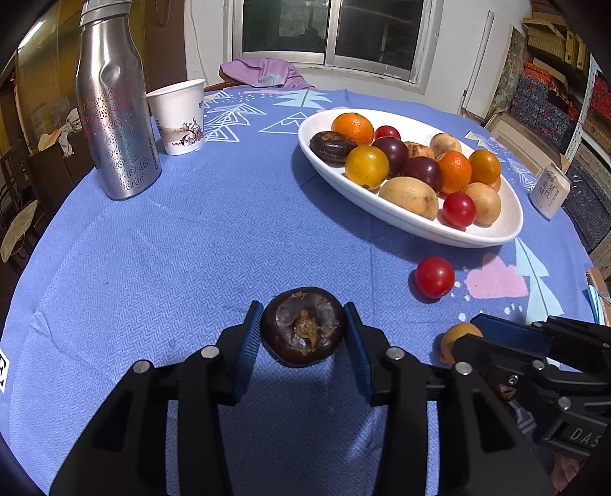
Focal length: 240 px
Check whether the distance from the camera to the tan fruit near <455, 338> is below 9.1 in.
Yep
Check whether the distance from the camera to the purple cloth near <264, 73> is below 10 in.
Nope
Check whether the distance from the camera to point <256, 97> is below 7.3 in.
Nope
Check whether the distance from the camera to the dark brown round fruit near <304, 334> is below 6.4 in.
Yep
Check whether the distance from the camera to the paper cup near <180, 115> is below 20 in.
Yep
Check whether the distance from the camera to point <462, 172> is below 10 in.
Yep
